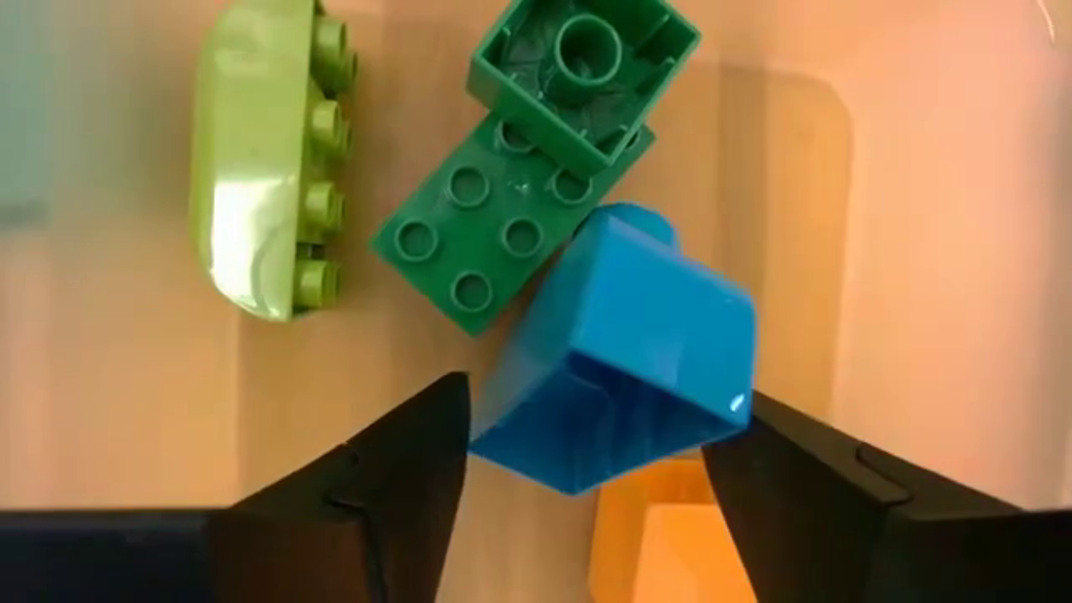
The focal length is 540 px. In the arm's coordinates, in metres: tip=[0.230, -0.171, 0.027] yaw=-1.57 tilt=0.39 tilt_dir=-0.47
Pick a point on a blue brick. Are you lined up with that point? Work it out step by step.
Blue brick: pixel (618, 355)
Where the gripper would land: (575, 392)
Offset right in the picture ≈ -0.004 m
Offset up in the picture ≈ 0.012 m
Picture right, in the arm's axes = (cos(yaw), sin(yaw)) = (cos(-1.57), sin(-1.57)) = (0.001, -1.000)
Picture up, in the arm's axes = (-sin(yaw), cos(yaw)) = (1.000, 0.001)
Move = offset right × picture right + offset up × picture up = -0.004 × (0.001, -1.000) + 0.012 × (1.000, 0.001) = (0.012, 0.004) m
Target = tip + move = (0.230, -0.171) + (0.012, 0.004) = (0.242, -0.167) m
Length of the move = √(0.012² + 0.004²) = 0.013 m
Lined up (within 0.02 m)? 0.013 < 0.02, so yes
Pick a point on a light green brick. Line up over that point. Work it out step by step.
Light green brick: pixel (265, 159)
Where the gripper would land: (575, 392)
Offset right in the picture ≈ -0.063 m
Offset up in the picture ≈ 0.047 m
Picture right, in the arm's axes = (cos(yaw), sin(yaw)) = (cos(-1.57), sin(-1.57)) = (0.001, -1.000)
Picture up, in the arm's axes = (-sin(yaw), cos(yaw)) = (1.000, 0.001)
Move = offset right × picture right + offset up × picture up = -0.063 × (0.001, -1.000) + 0.047 × (1.000, 0.001) = (0.047, 0.063) m
Target = tip + move = (0.230, -0.171) + (0.047, 0.063) = (0.277, -0.108) m
Length of the move = √(0.047² + 0.063²) = 0.079 m
Lined up already (within 0.02 m)? 0.079 ≥ 0.02, so no
